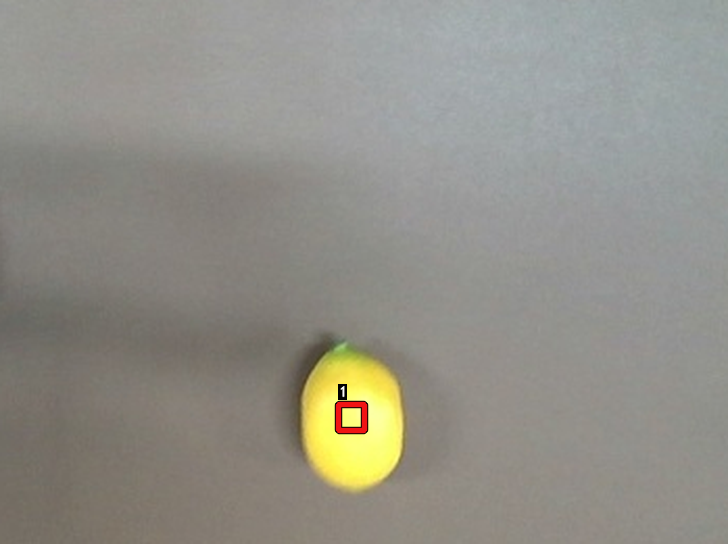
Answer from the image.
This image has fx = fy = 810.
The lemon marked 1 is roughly 2.4 inches across.
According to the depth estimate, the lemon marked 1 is 17.7 inches from the camera.
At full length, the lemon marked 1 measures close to 3.4 inches.
